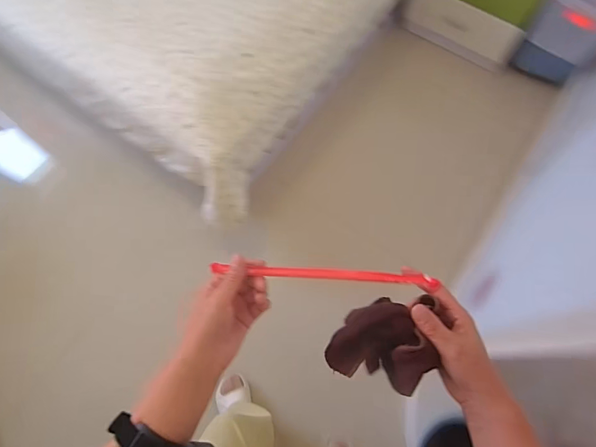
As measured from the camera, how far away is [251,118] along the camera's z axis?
1.23m

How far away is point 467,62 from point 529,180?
823mm

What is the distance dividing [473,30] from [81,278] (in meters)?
2.47

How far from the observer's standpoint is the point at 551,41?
159.2cm

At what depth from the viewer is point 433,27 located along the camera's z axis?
5.956ft

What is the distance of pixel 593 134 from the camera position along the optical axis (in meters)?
1.08

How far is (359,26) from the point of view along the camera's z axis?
1618 mm

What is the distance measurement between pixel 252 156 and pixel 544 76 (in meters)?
1.36

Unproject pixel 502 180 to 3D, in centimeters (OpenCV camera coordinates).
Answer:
(88.8, -18.7, 166.1)

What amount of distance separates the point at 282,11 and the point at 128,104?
2.029ft

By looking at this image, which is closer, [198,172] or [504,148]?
[198,172]

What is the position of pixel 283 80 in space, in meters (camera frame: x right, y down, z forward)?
(-0.047, -0.476, 1.270)

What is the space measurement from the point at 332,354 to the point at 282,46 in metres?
1.06

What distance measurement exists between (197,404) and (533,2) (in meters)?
1.94

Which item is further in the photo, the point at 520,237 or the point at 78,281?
the point at 78,281

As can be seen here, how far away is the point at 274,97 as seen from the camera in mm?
1270

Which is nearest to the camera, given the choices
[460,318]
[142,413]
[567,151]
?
[142,413]

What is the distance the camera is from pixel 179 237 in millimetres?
2159

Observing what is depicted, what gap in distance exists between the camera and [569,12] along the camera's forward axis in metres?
1.49

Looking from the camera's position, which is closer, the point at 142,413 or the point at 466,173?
the point at 142,413

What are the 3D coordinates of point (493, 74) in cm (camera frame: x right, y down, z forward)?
(91.7, -69.6, 179.4)

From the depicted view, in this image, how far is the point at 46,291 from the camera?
6.706 ft

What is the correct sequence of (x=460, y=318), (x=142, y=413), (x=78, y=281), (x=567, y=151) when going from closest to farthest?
(x=142, y=413)
(x=460, y=318)
(x=567, y=151)
(x=78, y=281)
